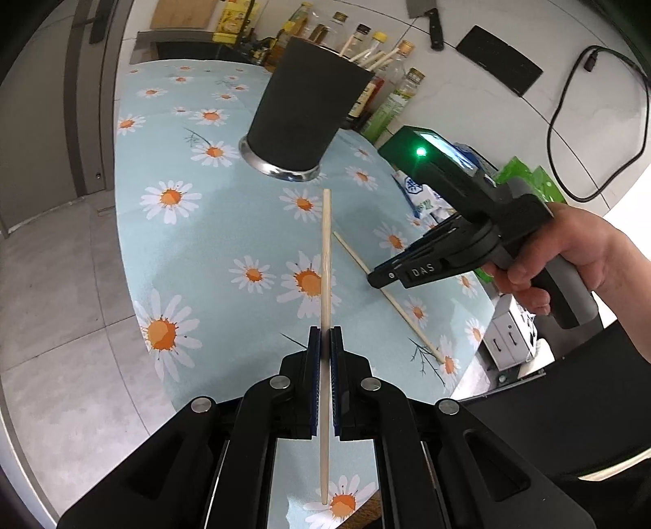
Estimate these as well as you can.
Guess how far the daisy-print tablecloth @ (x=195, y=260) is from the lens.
About 0.186 m

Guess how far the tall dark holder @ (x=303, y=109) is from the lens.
About 0.224 m

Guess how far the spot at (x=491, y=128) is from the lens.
About 0.346 m

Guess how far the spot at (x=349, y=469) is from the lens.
About 0.149 m

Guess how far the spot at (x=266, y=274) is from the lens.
About 0.211 m

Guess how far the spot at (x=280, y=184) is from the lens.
About 0.284 m

